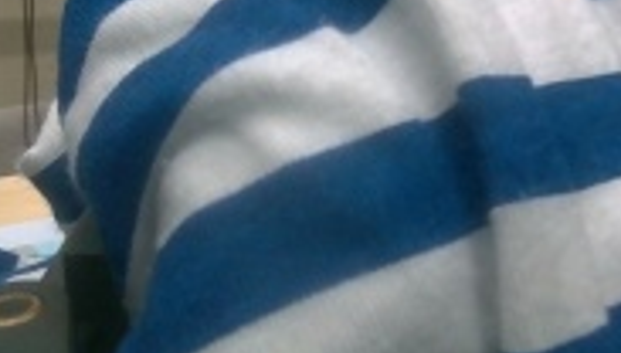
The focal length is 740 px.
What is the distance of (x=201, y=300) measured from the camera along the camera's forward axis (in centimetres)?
6.2

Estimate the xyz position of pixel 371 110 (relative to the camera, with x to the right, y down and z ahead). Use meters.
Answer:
(0.005, -0.006, 0.064)

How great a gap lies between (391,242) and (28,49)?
1507mm

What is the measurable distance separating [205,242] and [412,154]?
1.9cm

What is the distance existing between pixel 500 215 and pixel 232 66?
0.087 feet

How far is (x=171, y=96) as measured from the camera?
0.07 m

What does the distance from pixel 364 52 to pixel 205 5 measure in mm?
17

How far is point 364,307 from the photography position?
6.1cm

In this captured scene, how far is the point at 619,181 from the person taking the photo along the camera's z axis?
6.9 cm

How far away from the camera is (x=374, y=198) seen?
0.203 feet

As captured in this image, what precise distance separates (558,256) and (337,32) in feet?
0.09

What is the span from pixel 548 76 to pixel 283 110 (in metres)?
0.03

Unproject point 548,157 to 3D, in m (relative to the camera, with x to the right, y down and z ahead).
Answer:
(0.020, -0.002, 0.063)

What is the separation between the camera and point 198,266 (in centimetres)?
6.3

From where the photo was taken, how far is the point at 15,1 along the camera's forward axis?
137.7 centimetres

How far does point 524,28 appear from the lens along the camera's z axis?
2.70 inches

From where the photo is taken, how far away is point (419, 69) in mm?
65

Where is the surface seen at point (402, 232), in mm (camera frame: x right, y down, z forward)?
(8, 5, 62)
